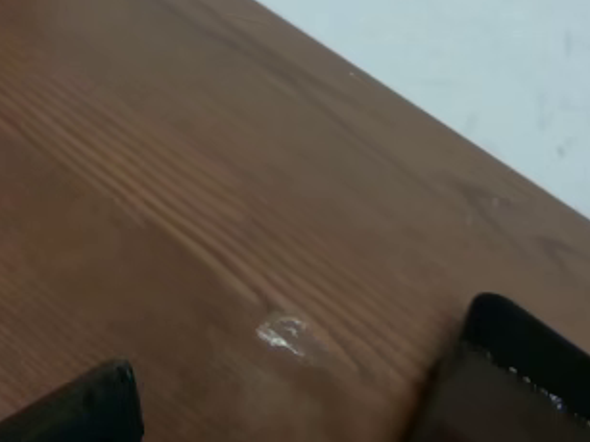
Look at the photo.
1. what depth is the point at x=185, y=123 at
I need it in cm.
44.0
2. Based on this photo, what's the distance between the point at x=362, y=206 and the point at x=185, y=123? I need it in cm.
13.5
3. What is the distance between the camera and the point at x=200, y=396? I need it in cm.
29.2
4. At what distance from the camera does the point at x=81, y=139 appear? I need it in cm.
38.8
